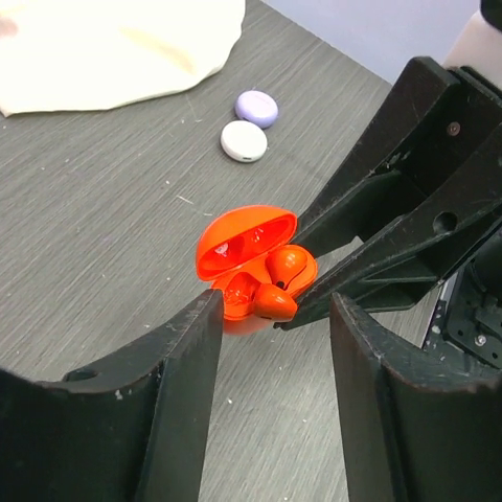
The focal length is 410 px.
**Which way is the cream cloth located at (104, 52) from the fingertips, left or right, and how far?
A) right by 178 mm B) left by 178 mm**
B

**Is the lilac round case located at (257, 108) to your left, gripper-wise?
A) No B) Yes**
B

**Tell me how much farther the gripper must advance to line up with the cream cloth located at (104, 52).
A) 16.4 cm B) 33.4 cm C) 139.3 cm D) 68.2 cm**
B

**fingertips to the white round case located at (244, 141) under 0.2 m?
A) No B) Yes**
A

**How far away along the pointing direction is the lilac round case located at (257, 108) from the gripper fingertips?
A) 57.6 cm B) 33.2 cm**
B

